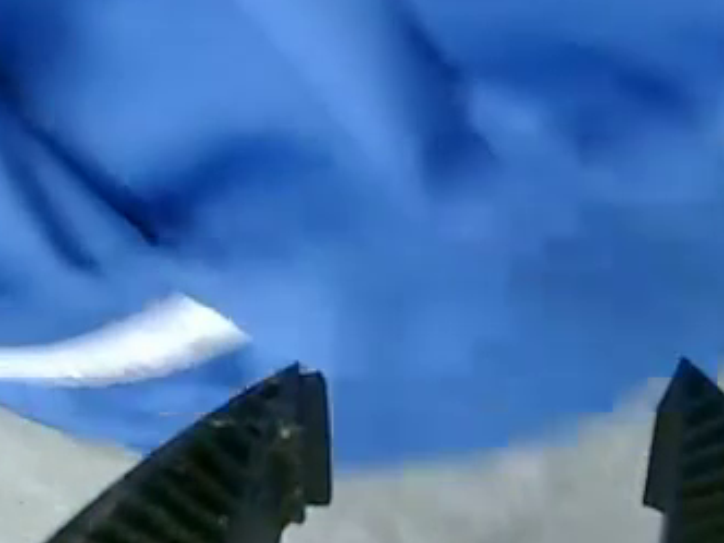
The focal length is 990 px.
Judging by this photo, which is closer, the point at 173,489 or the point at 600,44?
the point at 173,489

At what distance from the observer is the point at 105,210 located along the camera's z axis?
190mm

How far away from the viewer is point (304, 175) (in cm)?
18.2

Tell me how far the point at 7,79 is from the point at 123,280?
0.145 ft

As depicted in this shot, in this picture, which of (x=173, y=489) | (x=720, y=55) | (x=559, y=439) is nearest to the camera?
(x=173, y=489)

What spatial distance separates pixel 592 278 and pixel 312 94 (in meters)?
0.063

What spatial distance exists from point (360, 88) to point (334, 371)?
0.063m

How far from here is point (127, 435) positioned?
22.1cm

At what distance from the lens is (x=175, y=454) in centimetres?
11.4

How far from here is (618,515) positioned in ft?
0.720

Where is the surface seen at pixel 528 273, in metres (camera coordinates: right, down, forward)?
(0.032, 0.000, 0.188)

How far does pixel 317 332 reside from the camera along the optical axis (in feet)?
0.660

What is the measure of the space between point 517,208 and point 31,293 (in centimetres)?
9.9

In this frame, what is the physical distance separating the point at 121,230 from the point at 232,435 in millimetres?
84

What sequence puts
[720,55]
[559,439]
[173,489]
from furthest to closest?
[559,439] → [720,55] → [173,489]

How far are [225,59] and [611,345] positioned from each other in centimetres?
9.2

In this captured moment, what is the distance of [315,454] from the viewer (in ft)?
0.424

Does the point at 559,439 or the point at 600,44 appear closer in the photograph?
the point at 600,44

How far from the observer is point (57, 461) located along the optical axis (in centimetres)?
23.0

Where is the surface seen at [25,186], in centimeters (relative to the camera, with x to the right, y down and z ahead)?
(-6.3, -1.6, 18.8)

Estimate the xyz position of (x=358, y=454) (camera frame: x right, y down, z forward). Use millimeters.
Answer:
(-1, 40, 218)

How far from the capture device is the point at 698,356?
19.3 cm

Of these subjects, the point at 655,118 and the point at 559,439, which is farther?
the point at 559,439
